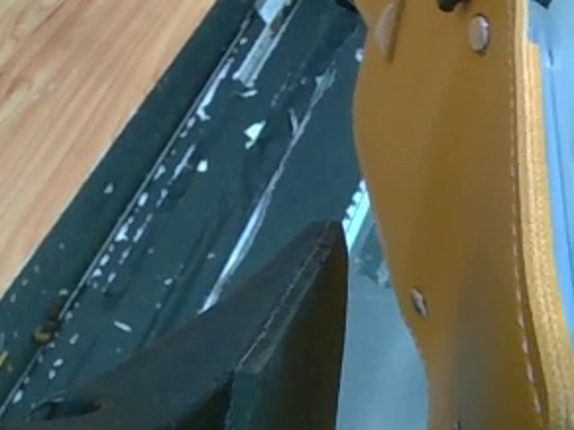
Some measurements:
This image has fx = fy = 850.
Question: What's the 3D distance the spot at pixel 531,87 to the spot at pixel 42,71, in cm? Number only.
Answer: 41.5

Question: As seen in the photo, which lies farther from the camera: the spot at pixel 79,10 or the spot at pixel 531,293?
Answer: spot at pixel 79,10

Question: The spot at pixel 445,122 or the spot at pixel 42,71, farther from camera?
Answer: spot at pixel 42,71

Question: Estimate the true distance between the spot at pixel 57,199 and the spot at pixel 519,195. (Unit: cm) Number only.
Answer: 39.7

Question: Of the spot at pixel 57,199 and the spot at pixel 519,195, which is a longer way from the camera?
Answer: spot at pixel 57,199

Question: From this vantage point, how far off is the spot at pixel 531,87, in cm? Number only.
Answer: 11.5

